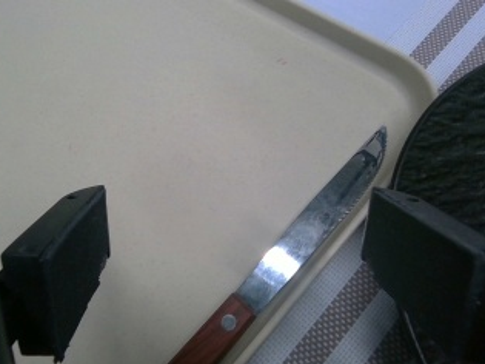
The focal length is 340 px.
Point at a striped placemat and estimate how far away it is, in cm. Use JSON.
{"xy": [339, 332], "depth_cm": 13.5}
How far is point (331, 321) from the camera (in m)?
0.137
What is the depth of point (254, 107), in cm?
17.9
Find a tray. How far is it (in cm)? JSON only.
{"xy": [200, 104], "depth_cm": 18.5}
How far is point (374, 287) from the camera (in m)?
0.140
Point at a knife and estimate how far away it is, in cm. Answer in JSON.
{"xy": [330, 205], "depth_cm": 15.2}
